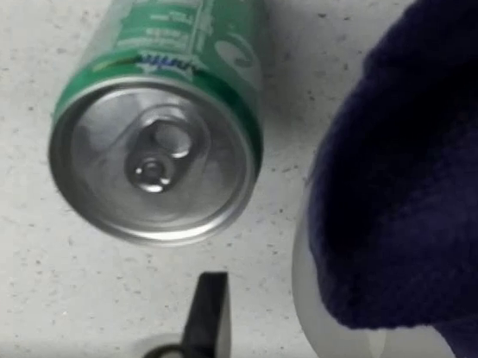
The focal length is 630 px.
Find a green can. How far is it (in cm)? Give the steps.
Pixel: (158, 137)
Edges: (60, 94), (259, 94)
Apparent span = 259 - 60 = 199 px
True span ≈ 5.0 cm
Distance from the camera = focal length * true span / apparent span = 630 * 5.0 / 199 = 15.8 cm
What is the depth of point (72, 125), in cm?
15.6
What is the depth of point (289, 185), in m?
0.29
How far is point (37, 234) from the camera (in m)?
0.32
